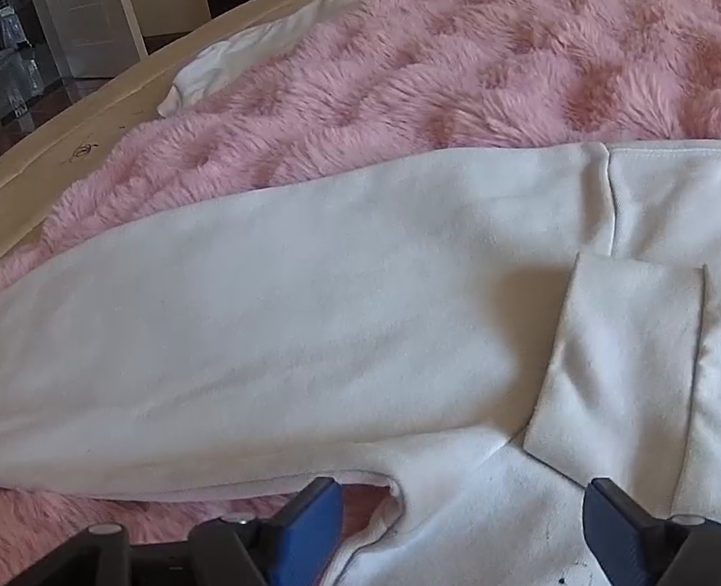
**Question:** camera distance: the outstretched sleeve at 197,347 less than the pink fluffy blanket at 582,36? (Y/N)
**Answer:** Y.

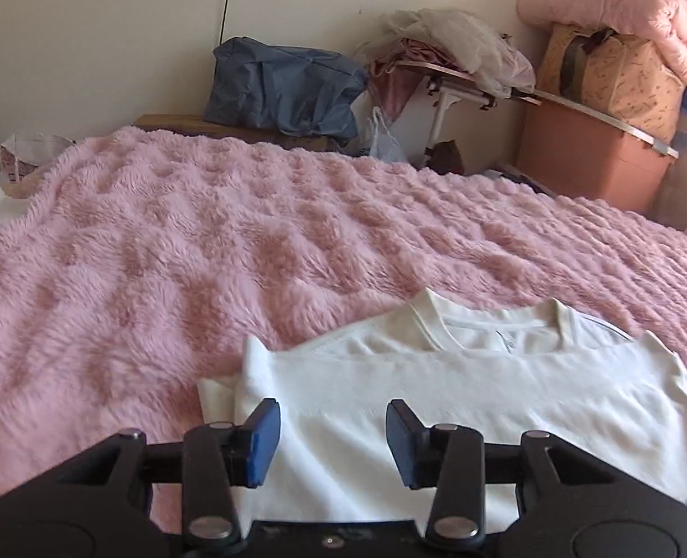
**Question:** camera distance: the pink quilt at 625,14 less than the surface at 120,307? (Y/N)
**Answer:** N.

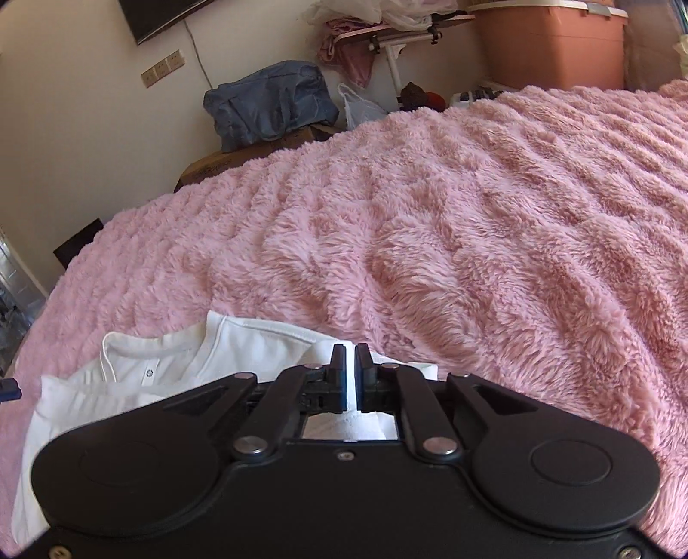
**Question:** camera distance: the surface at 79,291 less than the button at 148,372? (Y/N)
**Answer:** N.

